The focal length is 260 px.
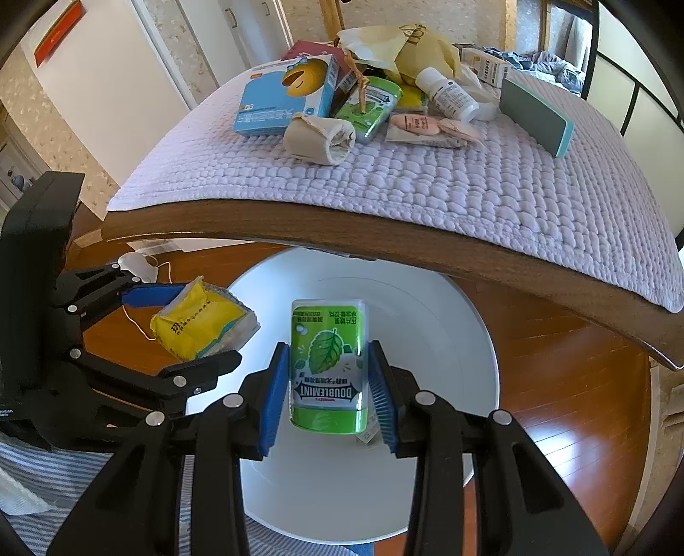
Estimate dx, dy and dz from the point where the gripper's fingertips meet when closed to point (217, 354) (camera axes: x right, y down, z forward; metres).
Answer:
(-0.064, 0.000, 0.004)

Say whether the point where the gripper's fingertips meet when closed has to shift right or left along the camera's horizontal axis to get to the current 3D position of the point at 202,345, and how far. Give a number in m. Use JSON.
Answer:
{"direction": "left", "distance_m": 0.075}

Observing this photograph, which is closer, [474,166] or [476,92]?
[474,166]

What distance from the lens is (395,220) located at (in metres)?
0.145

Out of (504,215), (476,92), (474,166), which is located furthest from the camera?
(476,92)

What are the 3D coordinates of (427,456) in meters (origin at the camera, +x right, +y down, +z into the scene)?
(0.024, 0.042, 0.052)

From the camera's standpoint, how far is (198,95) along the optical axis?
615 mm

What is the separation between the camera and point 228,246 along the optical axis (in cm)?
118.5

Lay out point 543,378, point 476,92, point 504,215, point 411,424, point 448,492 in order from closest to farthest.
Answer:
point 448,492 → point 411,424 → point 504,215 → point 476,92 → point 543,378

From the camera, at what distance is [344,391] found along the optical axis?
0.090m

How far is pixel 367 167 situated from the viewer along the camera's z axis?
0.163 meters

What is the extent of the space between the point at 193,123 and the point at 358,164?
0.941ft

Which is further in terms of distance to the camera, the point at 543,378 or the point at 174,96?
the point at 543,378

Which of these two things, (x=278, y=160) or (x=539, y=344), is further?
(x=539, y=344)

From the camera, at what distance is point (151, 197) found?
0.706 ft

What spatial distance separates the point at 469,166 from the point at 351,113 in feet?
0.311

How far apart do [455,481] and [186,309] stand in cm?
16.7

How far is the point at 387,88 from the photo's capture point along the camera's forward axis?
15.9 centimetres

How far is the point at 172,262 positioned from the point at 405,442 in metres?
1.484

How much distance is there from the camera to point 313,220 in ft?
0.516

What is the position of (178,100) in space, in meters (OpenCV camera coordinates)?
(-0.459, -0.564, 0.545)

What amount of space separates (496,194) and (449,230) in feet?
0.152

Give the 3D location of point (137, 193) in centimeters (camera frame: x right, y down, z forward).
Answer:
(-22.5, -11.0, 23.2)

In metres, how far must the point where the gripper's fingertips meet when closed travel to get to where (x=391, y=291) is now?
0.148

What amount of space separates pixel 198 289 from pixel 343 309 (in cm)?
11.5

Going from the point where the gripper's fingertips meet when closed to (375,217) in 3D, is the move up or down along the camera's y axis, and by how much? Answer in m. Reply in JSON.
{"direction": "up", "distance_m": 0.078}

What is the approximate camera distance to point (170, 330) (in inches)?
5.62
